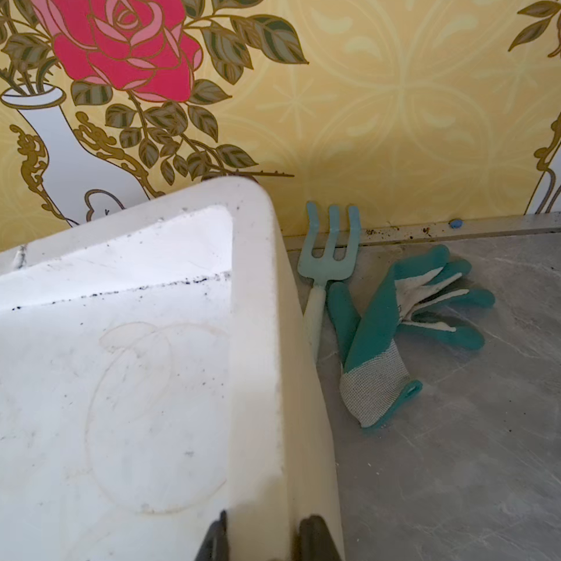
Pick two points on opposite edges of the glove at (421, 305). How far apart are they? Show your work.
Physical span ≈ 15.3 cm
Edges: (343, 366), (470, 268)
Span in the image = √((470 − 343)² + (366 − 268)²) = 160 px
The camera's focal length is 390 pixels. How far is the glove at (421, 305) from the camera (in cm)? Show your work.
Distance = focal length × physical span ÷ span in the image = 390 × 15.3 ÷ 160 = 37.3 cm
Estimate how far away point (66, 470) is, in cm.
14.8
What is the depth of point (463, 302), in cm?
37.9
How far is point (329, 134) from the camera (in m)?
0.381
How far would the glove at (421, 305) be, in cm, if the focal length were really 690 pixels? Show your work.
Distance = focal length × physical span ÷ span in the image = 690 × 15.3 ÷ 160 = 66.0 cm
